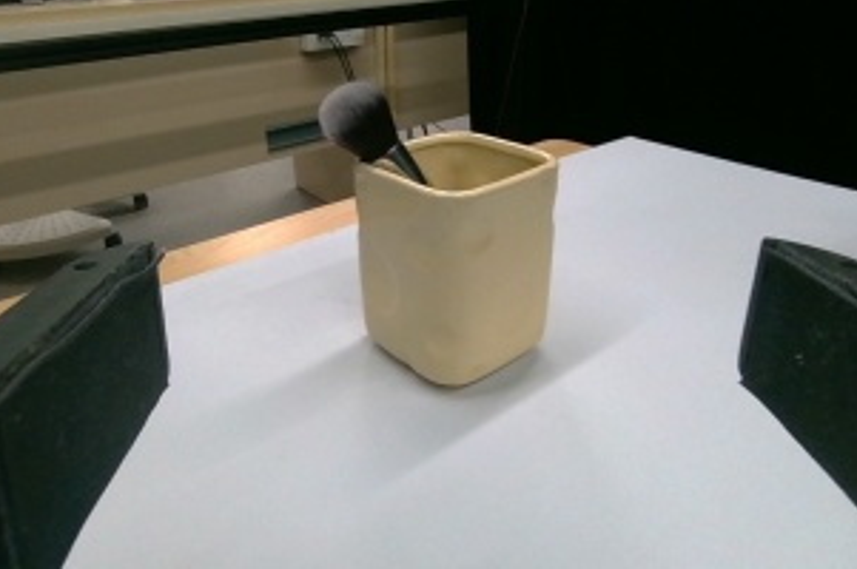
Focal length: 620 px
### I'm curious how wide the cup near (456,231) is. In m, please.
0.097 metres

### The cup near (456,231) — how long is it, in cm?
13.8 centimetres

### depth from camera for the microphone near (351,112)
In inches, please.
11.5 inches

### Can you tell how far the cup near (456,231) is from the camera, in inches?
10.7 inches

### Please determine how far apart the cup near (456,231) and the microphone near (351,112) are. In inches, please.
3.0 inches

